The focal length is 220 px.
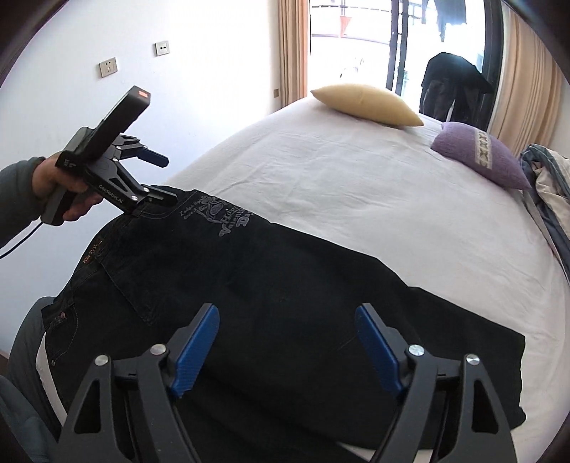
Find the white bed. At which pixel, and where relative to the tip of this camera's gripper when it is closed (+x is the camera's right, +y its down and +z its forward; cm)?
[356, 185], offset (14.5, -15.9, 29.2)

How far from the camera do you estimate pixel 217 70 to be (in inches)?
42.22

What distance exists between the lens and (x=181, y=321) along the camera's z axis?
0.215m

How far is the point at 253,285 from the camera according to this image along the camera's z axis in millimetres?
261

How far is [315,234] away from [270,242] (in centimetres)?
7.5

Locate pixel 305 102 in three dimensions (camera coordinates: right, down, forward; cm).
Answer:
(9.0, -62.7, 81.5)

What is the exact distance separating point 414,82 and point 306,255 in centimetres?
277.8

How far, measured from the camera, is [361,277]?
0.900 ft

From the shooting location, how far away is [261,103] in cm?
178.0

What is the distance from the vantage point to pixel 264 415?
0.563 feet

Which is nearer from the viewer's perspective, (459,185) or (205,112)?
(459,185)

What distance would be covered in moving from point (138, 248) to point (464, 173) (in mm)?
880

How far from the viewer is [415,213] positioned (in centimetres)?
37.5

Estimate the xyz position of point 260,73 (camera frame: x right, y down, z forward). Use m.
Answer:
(-0.222, -1.570, 1.547)

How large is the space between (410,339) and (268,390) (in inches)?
6.90

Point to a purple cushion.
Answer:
(477, 153)

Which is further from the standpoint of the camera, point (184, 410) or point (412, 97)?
point (412, 97)

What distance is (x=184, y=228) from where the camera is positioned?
312mm

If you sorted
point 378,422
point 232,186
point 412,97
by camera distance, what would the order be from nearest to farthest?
point 378,422 → point 232,186 → point 412,97

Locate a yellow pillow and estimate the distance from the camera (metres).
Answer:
(367, 103), 0.688 metres
